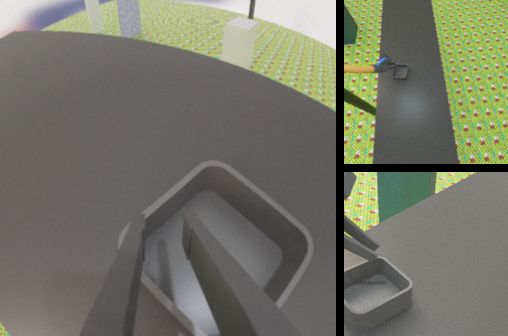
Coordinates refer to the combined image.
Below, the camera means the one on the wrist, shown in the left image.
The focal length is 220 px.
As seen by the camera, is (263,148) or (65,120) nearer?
(263,148)

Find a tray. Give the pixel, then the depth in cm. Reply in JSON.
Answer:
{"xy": [237, 229], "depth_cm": 18.4}

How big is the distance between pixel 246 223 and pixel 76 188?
0.171 m

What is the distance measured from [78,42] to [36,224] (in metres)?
0.475

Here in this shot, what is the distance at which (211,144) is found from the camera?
0.804ft

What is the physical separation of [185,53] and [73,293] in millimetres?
420

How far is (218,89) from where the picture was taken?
312mm

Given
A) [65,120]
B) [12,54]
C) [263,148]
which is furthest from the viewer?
[12,54]

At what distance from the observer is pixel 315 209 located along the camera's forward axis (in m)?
0.195

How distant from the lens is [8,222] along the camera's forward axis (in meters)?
0.184

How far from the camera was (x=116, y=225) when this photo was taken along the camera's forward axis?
0.189 meters

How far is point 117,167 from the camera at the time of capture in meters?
0.227

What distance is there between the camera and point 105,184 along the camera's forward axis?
0.214 meters

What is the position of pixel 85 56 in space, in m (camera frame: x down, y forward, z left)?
(-0.238, 0.397, 0.171)

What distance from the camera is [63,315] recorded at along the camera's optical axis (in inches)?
5.41

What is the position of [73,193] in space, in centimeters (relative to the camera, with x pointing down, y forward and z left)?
(2.7, 20.7, 9.7)

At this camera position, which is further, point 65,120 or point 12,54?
point 12,54

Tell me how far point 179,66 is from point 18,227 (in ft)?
1.117
